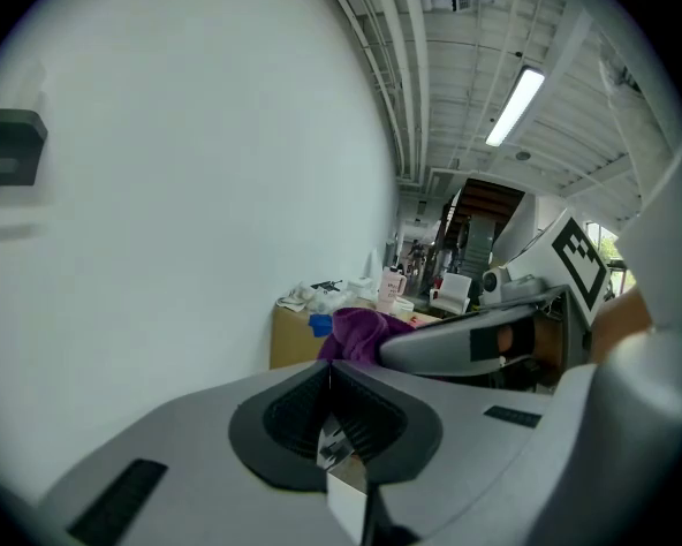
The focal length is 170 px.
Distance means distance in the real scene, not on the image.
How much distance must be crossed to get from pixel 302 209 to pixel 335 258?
0.532 metres

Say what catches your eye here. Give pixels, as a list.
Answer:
- toilet brush (345, 486)

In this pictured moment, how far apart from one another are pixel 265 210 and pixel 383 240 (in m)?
2.590

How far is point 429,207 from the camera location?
4.064m

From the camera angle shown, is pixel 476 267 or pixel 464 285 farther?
pixel 476 267

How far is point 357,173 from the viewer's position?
4.158 ft

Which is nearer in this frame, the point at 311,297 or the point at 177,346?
the point at 177,346

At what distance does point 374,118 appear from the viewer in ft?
4.505

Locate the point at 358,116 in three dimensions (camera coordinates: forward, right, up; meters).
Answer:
(1.056, 0.148, 1.174)

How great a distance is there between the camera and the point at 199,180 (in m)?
0.327

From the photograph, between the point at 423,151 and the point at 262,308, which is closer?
the point at 262,308

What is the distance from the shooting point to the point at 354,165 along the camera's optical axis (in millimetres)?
1171

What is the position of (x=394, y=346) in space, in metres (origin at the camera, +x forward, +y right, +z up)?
(0.104, 0.035, -0.047)

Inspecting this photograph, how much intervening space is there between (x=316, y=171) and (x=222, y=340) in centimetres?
82.5

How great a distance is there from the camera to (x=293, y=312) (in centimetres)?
69.7

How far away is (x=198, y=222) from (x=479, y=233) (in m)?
3.639

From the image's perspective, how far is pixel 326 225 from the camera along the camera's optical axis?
0.997 meters

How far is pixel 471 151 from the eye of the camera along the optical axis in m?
2.080
